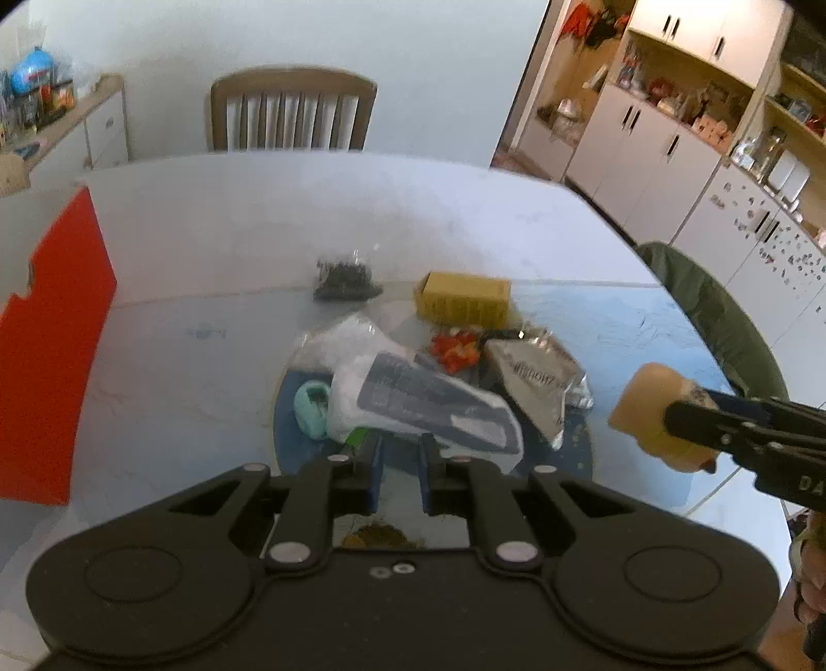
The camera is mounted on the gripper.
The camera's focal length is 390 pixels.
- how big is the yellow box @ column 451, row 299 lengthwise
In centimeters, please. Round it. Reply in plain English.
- In the real world, the longest dimension of the yellow box @ column 451, row 299 is about 8 centimeters.
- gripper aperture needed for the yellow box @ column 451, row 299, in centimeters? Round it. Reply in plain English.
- The yellow box @ column 451, row 299 is approximately 4 centimeters in width.
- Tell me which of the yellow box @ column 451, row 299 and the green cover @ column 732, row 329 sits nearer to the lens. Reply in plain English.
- When the yellow box @ column 451, row 299 and the green cover @ column 732, row 329 are compared by distance to the camera, the closer is the yellow box.
